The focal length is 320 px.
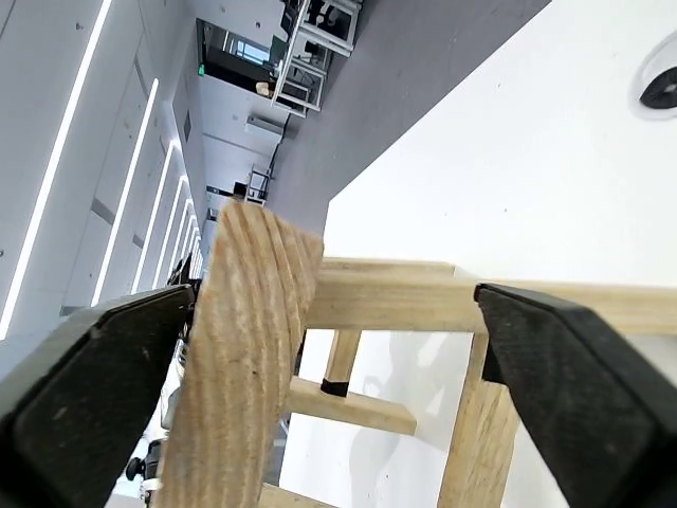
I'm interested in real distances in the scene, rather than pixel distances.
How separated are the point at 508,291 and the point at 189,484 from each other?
0.095 meters

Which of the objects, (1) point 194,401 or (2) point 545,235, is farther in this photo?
(2) point 545,235

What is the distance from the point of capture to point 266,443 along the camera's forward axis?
88 mm

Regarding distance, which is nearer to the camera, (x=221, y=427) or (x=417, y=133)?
(x=221, y=427)

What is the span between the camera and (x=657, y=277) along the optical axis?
0.188m

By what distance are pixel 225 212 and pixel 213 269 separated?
0.016 metres

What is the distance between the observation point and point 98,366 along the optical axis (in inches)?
2.45

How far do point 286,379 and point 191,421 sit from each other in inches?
0.98

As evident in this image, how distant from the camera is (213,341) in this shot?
3.20 inches

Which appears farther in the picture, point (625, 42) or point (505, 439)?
point (625, 42)

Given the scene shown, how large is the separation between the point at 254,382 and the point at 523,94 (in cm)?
37.1

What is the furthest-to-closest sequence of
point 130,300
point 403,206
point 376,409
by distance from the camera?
point 403,206
point 376,409
point 130,300

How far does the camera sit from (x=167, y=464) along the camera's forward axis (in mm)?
79

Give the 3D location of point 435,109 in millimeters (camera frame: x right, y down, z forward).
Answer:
(144, -236, 466)

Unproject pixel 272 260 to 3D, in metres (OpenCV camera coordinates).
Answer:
(-0.018, -0.003, 0.088)

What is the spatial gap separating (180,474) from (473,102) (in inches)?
17.67

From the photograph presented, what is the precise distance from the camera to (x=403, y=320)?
0.390ft

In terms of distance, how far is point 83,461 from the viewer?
0.188ft

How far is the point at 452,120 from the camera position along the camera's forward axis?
42.1cm

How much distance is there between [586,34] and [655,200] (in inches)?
6.61

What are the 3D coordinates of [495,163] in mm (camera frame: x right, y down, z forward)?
(165, -113, 334)

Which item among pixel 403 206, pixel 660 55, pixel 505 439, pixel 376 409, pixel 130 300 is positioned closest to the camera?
pixel 130 300

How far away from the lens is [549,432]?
0.066m
